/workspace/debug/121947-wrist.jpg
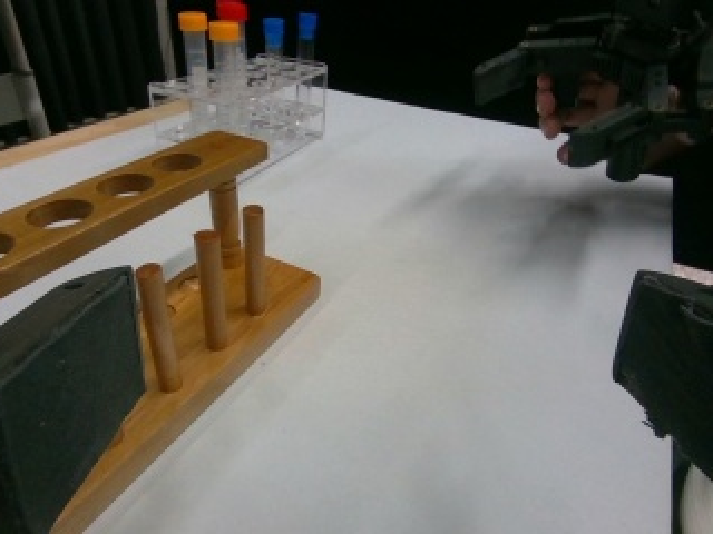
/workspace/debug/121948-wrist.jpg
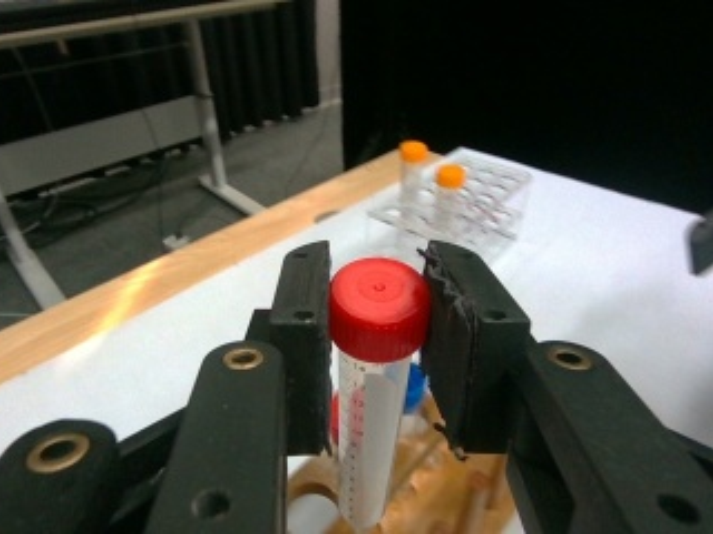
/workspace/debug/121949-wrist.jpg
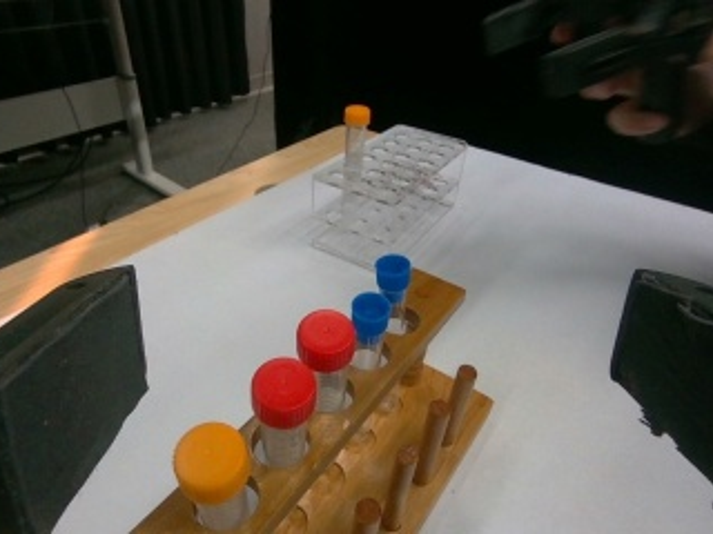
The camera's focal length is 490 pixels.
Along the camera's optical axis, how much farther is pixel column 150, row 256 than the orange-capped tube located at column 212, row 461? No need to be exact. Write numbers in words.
Twenty-eight centimetres

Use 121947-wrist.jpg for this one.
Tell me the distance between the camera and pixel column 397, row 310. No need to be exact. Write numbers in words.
Twenty-seven centimetres

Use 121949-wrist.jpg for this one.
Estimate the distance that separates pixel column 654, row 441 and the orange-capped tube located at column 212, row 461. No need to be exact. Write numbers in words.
Twenty-eight centimetres

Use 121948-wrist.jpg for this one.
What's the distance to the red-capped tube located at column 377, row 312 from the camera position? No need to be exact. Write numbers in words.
Nine centimetres

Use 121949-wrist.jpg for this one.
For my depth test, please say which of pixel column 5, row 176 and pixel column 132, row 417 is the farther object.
Pixel column 5, row 176

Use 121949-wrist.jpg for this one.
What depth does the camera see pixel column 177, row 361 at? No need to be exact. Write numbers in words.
Thirty-three centimetres

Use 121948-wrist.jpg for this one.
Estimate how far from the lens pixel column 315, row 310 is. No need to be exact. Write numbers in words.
Eight centimetres

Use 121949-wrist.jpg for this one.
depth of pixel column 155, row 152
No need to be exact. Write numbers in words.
Two hundred eleven centimetres

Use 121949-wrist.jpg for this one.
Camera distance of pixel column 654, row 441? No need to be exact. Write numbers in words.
Thirty centimetres

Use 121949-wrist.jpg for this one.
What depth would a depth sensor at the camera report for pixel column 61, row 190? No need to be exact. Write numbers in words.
One hundred seventy-eight centimetres

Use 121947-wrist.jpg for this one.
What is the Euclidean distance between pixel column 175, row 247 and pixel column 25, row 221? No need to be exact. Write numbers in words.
Fifteen centimetres

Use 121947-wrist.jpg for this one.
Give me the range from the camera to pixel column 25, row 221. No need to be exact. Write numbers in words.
Sixteen centimetres

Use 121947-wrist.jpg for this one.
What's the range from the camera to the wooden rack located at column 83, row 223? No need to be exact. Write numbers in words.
Seventeen centimetres

